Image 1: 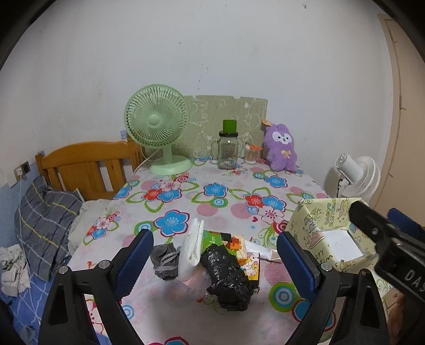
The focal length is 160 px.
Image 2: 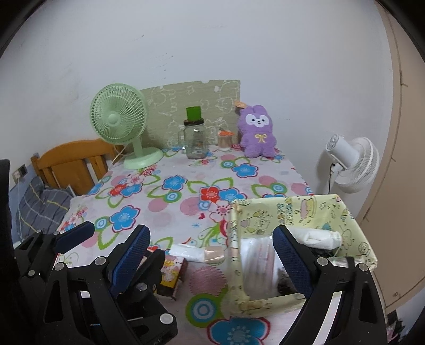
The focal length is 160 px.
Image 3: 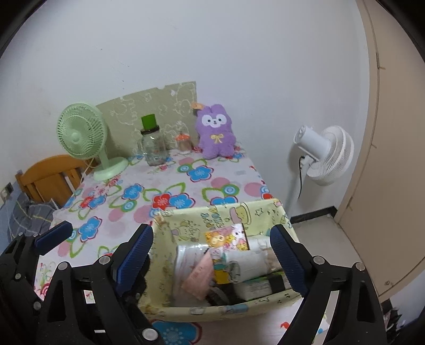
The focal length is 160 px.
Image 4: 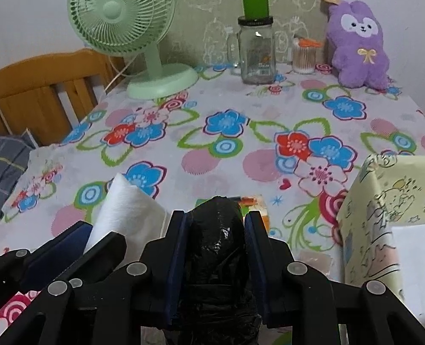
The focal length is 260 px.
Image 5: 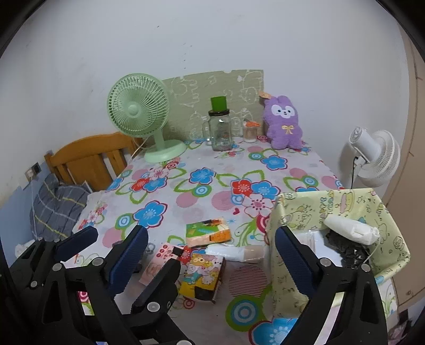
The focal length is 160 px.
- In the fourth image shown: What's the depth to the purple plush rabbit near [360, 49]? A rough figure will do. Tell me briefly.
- I'd estimate 17 in.
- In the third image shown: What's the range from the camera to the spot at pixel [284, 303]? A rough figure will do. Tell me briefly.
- 5 in.
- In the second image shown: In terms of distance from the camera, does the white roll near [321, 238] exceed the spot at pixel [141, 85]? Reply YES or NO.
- NO
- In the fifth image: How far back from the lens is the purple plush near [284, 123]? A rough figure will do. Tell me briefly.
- Roughly 20 in.
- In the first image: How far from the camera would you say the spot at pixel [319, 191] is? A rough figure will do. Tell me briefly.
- About 19 in.
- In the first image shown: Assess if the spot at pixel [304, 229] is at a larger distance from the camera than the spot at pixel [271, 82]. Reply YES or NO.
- NO
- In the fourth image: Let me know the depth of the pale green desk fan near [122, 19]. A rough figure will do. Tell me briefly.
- 15 in or so.
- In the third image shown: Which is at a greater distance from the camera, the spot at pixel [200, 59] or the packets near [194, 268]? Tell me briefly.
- Looks like the spot at pixel [200, 59].
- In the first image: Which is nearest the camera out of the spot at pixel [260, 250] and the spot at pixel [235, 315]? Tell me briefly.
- The spot at pixel [235, 315] sits closer.
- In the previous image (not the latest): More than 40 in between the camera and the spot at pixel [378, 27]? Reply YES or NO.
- NO
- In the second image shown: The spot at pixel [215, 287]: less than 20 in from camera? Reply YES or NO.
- YES
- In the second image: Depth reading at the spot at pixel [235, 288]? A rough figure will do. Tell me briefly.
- Its depth is about 5 in.
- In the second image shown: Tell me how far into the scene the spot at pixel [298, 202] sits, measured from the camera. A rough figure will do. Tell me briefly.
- It's 9 in away.
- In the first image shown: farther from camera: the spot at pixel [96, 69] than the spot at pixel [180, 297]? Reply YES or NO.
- YES
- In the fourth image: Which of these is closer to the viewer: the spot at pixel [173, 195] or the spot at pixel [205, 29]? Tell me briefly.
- Pretty sure it's the spot at pixel [173, 195].
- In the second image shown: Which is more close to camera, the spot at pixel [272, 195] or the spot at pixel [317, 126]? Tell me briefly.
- Pretty sure it's the spot at pixel [272, 195].
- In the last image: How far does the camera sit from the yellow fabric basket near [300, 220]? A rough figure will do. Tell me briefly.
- That's 9 in.
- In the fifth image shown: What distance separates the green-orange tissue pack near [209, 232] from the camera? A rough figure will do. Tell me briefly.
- Its depth is about 10 in.
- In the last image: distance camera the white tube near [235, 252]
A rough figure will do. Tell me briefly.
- Around 9 in.
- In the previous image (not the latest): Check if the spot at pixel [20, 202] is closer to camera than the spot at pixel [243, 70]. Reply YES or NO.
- YES
